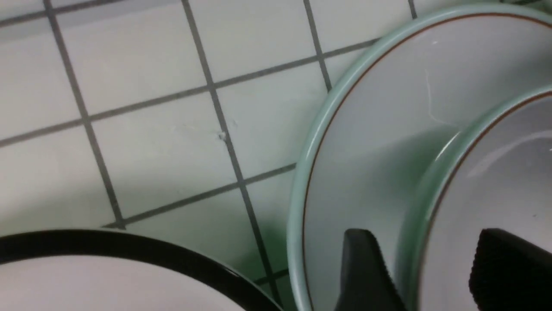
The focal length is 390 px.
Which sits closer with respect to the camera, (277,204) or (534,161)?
(277,204)

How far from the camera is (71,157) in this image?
13.9 centimetres

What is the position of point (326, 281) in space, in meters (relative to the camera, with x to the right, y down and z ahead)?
(0.018, 0.046, 0.147)

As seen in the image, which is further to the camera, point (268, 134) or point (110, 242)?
point (268, 134)

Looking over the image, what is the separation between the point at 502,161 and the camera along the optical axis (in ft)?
0.582

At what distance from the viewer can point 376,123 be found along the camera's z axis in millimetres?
161

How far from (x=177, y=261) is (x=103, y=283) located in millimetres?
27

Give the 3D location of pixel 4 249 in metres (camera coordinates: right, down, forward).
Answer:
(-0.080, 0.026, 0.114)

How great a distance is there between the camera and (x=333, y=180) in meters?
0.153

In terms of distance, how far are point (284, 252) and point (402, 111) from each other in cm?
7.7

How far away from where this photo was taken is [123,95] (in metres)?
0.143

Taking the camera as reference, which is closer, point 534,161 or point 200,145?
point 200,145

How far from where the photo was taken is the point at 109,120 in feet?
0.467

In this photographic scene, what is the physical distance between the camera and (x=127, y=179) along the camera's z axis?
5.65 inches

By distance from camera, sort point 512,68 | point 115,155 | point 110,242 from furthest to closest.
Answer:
point 512,68 > point 115,155 > point 110,242

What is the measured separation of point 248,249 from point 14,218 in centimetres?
8.3

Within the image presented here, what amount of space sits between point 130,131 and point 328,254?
87mm

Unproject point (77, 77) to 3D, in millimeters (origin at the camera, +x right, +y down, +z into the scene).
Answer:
(-72, -30, 140)

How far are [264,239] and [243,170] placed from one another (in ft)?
0.094

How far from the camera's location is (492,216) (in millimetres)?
177

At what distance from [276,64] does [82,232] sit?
0.302ft

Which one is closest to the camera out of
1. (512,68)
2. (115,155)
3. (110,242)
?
(110,242)

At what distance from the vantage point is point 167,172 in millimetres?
146
